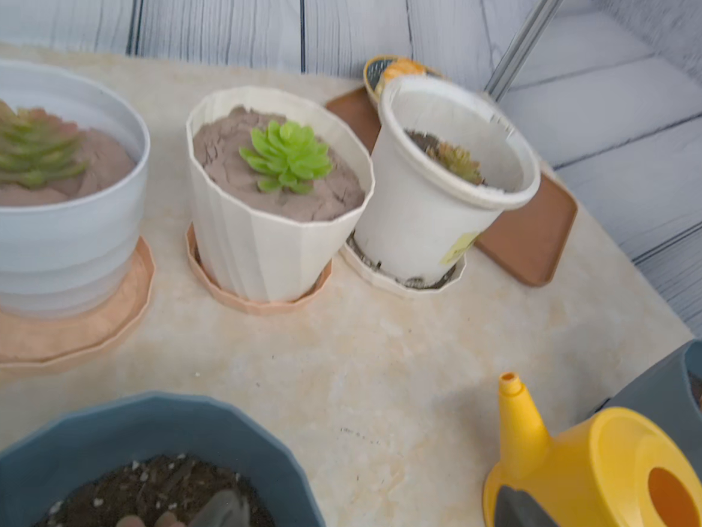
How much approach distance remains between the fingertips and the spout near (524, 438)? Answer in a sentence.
I'd say 139mm.
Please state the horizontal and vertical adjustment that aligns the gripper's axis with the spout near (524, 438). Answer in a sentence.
It's 114mm right and 134mm down.
